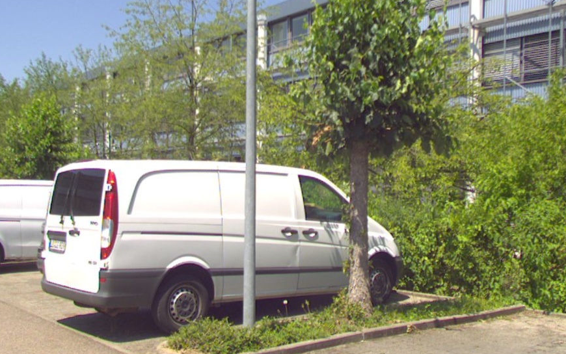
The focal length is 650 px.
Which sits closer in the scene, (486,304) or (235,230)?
(235,230)

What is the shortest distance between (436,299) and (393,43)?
417cm

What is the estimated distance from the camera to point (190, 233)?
22.9 feet

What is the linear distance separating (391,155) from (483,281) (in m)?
3.22

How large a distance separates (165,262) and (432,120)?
337cm

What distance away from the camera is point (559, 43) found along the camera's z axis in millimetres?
23606

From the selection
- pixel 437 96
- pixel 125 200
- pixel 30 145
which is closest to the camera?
pixel 125 200

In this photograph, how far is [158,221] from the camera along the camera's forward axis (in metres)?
6.73

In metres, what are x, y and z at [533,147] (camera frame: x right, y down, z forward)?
(4.15, -0.47, 11.02)

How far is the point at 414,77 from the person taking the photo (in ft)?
20.6

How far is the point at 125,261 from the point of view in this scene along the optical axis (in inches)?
255

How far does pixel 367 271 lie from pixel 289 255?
111 cm

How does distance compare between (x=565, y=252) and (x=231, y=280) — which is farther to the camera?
(x=565, y=252)

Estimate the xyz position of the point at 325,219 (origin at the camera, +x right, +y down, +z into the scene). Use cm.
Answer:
(54, 54, 845)

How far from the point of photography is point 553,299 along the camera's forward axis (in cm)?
843

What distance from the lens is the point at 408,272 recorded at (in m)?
10.1

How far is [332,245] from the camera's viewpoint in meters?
8.39

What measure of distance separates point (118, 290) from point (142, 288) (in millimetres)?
243

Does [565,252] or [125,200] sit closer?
[125,200]

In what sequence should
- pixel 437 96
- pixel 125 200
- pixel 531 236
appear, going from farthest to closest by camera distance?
pixel 531 236, pixel 437 96, pixel 125 200

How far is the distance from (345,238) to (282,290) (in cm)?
123

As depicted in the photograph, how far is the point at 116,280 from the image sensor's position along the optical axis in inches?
249

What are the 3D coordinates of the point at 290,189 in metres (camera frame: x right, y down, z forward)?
(0.09, 0.15, 8.11)
